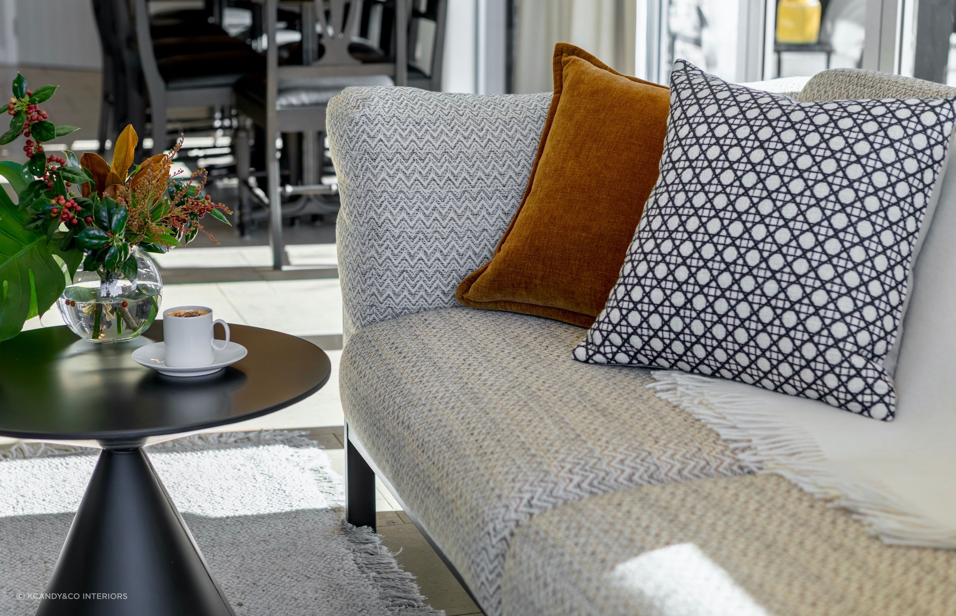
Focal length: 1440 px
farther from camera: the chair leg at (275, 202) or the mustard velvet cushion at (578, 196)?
the chair leg
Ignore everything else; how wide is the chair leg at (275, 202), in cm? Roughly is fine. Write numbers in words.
four centimetres
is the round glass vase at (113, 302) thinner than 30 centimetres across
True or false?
true
